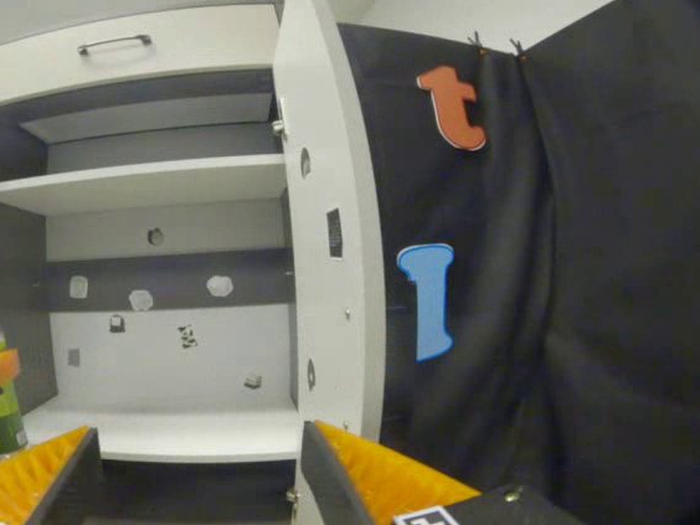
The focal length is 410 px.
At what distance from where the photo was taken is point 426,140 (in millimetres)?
1013

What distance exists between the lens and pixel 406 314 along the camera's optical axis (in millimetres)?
993

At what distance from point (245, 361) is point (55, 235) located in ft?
1.703

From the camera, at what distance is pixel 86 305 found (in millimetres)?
690

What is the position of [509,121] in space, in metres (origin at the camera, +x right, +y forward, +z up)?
(0.541, 1.113, 0.474)

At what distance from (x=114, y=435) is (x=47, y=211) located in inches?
20.77

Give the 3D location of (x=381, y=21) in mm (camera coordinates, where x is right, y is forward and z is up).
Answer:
(368, 2114, 1680)

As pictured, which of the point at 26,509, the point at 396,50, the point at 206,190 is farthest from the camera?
the point at 396,50

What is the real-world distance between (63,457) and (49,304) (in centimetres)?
78.1

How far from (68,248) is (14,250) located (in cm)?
15.9

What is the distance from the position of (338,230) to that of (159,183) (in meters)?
0.380

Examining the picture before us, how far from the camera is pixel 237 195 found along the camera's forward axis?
718 mm

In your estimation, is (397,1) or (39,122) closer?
(39,122)

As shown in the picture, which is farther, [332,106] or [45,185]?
[45,185]

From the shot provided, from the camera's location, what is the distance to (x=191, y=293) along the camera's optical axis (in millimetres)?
756

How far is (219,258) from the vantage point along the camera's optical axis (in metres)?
0.771

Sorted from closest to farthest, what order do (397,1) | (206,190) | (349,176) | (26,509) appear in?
(26,509) → (349,176) → (206,190) → (397,1)

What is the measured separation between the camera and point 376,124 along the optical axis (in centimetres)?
96.5

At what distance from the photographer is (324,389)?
37.6 centimetres

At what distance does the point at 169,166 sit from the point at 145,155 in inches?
12.16

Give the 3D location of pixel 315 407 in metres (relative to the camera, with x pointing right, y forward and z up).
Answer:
(-0.028, 0.414, -0.180)

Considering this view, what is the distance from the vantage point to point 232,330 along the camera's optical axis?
778mm

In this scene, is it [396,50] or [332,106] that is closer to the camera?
[332,106]
